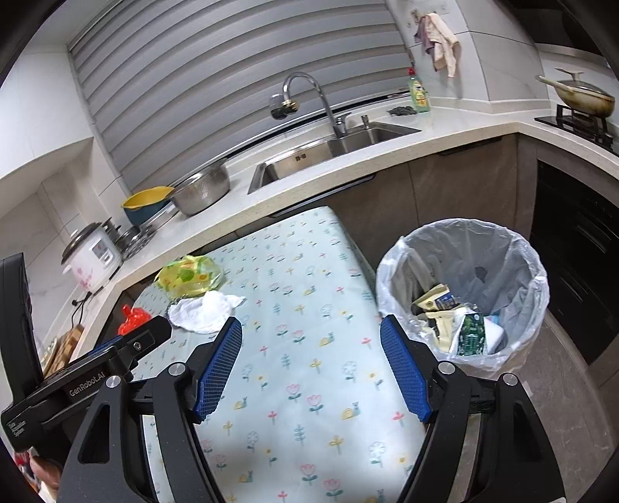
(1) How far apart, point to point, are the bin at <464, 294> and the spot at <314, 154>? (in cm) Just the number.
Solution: 83.1
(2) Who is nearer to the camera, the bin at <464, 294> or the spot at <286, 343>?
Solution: spot at <286, 343>
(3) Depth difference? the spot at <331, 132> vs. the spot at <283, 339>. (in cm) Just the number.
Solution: 70.2
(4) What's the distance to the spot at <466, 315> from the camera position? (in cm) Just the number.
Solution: 31.9
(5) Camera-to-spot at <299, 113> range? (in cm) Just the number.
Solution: 98.8
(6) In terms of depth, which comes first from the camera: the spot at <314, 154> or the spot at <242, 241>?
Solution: spot at <242, 241>
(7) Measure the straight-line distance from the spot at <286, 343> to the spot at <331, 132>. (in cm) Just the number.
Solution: 100.7
